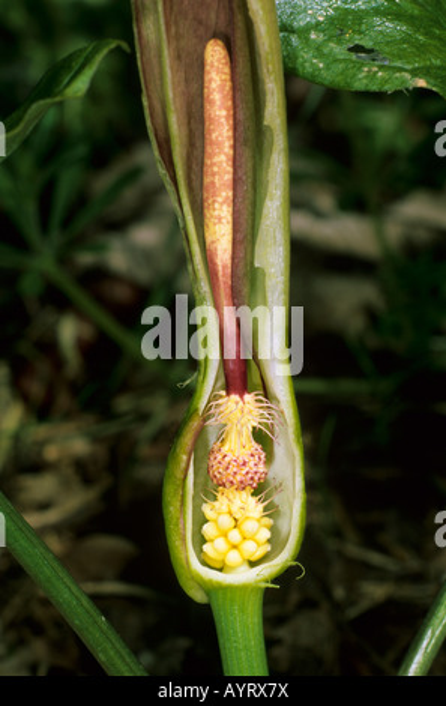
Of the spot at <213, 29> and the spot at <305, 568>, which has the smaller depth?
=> the spot at <213, 29>
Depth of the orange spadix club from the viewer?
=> approx. 24.9 cm
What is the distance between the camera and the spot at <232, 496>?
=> approx. 25.1 cm
